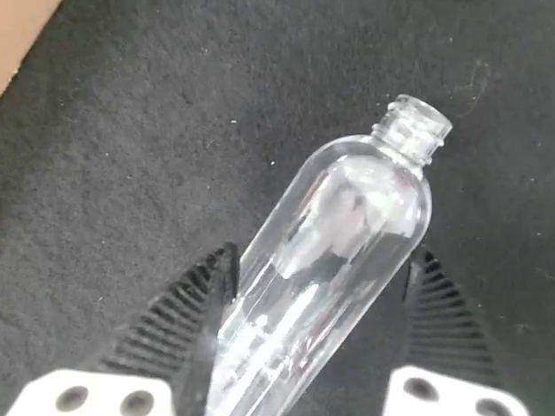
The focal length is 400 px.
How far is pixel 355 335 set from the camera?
0.497ft

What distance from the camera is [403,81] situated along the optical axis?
0.435 ft

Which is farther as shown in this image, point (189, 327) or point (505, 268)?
point (505, 268)

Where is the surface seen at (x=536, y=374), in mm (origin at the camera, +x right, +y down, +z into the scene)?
(94, 60, 147)

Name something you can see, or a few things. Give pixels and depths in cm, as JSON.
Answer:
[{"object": "black table", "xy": [126, 129], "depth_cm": 14.6}]

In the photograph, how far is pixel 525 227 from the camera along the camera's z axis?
137 millimetres

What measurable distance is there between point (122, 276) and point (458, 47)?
0.14 meters

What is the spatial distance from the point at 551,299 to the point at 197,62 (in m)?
0.15

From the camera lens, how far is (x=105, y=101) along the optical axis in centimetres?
14.5

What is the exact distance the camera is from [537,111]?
0.13 metres

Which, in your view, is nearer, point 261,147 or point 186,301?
point 186,301

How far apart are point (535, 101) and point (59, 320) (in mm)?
192

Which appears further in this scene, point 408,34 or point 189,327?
point 408,34

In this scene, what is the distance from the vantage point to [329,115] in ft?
0.45

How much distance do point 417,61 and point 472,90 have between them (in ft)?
0.07

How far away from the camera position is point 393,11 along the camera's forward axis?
5.08 inches

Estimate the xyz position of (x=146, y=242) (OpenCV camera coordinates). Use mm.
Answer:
(-50, 13, 153)

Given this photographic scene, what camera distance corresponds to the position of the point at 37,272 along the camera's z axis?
0.16 meters
